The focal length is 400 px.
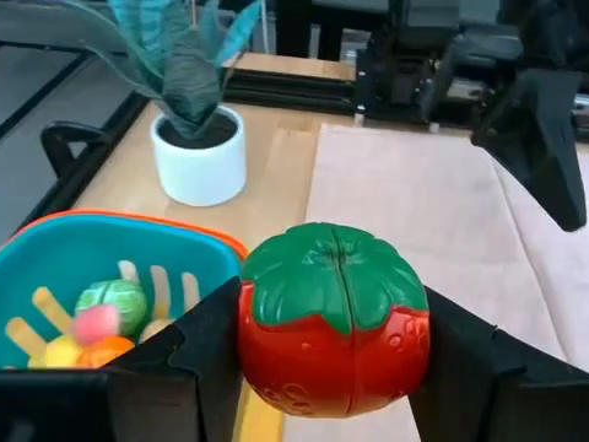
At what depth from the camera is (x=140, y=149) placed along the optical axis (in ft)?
1.62

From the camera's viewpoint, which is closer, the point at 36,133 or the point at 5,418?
the point at 5,418

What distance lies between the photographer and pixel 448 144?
1.777ft

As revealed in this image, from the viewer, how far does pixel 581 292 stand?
1.259ft

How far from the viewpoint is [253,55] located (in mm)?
684

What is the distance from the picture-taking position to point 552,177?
0.21m

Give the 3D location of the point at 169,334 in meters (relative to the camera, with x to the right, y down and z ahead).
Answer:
(-0.022, 0.020, 0.069)

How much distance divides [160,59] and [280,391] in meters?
0.31

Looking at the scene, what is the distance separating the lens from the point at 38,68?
2314 mm

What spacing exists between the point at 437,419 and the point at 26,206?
1.85 meters

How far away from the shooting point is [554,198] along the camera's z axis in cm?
21.0

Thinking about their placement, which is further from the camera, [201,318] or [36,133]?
[36,133]

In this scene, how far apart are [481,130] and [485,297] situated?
0.622ft

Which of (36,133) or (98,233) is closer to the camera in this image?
(98,233)

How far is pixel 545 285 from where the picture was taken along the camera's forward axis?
0.39 metres

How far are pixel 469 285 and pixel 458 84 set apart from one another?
8.58 inches

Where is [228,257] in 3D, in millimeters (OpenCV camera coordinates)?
(-45, 25, 269)

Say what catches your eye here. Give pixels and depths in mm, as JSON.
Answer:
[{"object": "red toy tomato", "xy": [334, 322], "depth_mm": 74}]
